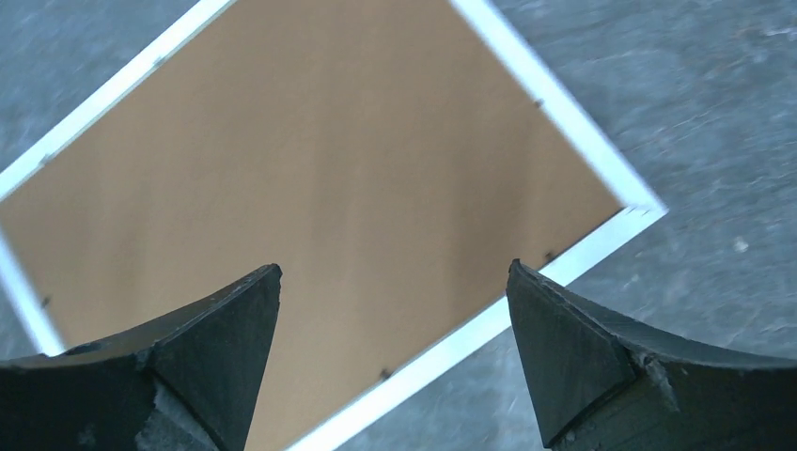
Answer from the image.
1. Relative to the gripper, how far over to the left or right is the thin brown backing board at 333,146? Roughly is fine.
5 cm left.
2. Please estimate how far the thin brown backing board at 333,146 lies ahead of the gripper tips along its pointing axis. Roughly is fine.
17 cm in the pointing direction.
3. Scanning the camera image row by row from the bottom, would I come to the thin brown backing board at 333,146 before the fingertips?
No.
